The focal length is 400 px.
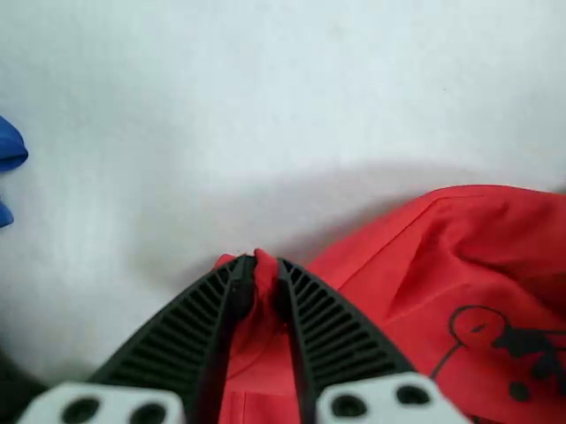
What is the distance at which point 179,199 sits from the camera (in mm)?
186

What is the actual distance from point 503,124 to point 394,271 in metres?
0.09

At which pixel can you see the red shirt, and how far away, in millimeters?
(460, 266), 179 millimeters

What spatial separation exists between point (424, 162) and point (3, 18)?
0.643 feet

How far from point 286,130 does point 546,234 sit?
0.12 m

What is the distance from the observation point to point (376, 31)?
0.17m

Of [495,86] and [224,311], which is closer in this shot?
[224,311]

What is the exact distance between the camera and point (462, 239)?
182 millimetres

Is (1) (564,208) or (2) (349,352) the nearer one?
(2) (349,352)

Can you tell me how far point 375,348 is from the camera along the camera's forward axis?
0.09 m

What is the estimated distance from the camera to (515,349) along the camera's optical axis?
0.19m

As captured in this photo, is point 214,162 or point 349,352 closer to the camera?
point 349,352

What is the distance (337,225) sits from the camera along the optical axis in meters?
0.19

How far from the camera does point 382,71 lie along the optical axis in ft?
0.58

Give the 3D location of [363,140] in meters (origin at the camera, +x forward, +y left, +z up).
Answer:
(0.184, -0.037, 0.033)

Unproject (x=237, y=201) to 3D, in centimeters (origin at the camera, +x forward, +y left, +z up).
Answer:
(18.7, 2.1, 0.5)

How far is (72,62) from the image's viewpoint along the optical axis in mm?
174

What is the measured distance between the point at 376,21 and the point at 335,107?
1.56 inches
